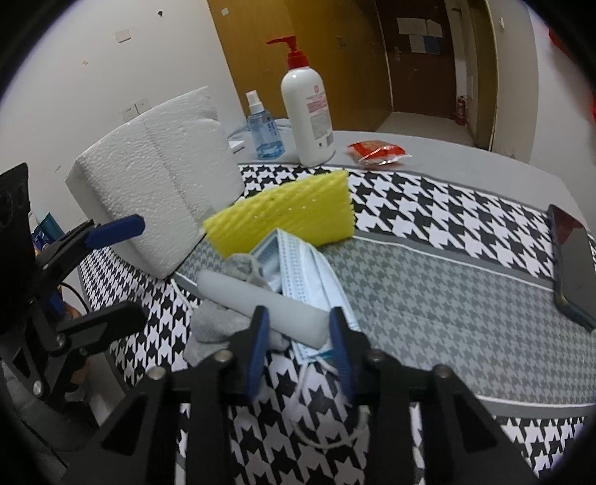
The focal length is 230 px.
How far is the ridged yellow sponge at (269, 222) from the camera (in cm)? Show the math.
Physical size ~ 11.1 cm
Opposite edges: (208, 239), (350, 201)
Size in pixels = sqrt((350 - 208)**2 + (239 - 201)**2) = 147 px
Distance from the camera = focal length * physical size / size in pixels = 230 * 11.1 / 147 = 17.4 cm
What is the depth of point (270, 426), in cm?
11.0
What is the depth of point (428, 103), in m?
2.48
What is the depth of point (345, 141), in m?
0.36
